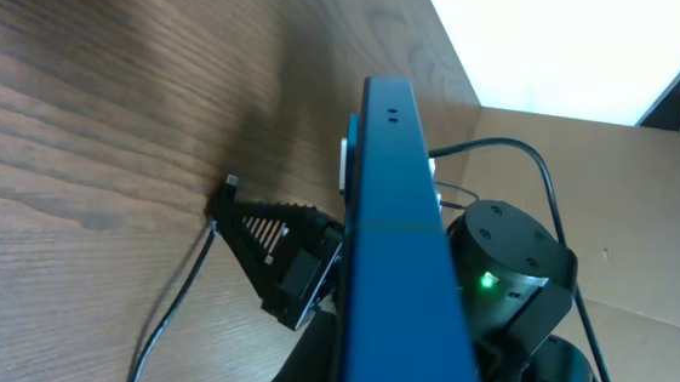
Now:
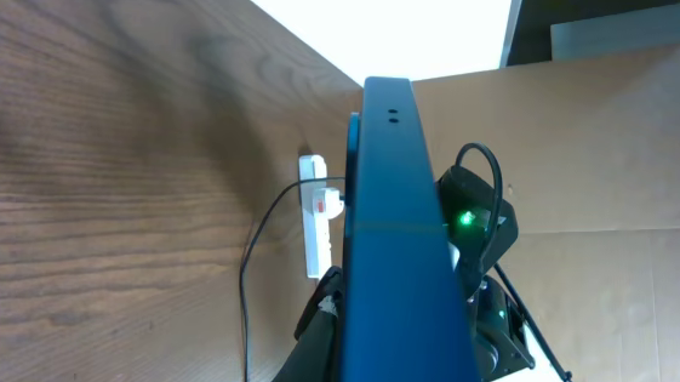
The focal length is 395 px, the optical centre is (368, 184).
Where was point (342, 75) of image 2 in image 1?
[469, 86]
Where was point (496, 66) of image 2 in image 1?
[632, 122]
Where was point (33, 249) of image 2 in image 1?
[211, 152]
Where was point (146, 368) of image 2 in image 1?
[248, 295]
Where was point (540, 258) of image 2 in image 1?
[615, 336]
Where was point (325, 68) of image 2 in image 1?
[459, 75]
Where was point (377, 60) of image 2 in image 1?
[511, 81]
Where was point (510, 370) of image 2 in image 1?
out of view
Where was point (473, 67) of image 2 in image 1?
[608, 117]
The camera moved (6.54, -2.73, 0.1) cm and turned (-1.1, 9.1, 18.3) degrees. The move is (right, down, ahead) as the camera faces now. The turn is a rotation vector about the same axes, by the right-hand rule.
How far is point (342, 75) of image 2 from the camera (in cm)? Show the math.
Same point in image 1: (469, 86)
Lens distortion: small
With the camera's turn undone = (469, 86) rotated by (1.1, -9.1, -18.3) degrees = (370, 64)
Shift in x = 370 - 342 = 28 px
Pixels from centre = 370 - 368 = 2 px
Depth = (focal length × move right - pixels from centre × move ahead) / shift = (395 × 6.54 - 2 × 0.1) / 28 = (2583.3 - 0.2) / 28 = 2583.1 / 28 = 92.3 cm
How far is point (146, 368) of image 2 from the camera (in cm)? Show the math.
Same point in image 1: (248, 295)
Lens distortion: small
With the camera's turn undone = (248, 295) rotated by (1.1, -9.1, -18.3) degrees = (221, 337)
Shift in x = 221 - 146 = 75 px
Pixels from centre = 221 - 368 = -147 px
Depth = (focal length × move right - pixels from centre × move ahead) / shift = (395 × 6.54 - (-147) × 0.1) / 75 = (2583.3 - (-14.7)) / 75 = 2598 / 75 = 34.6 cm
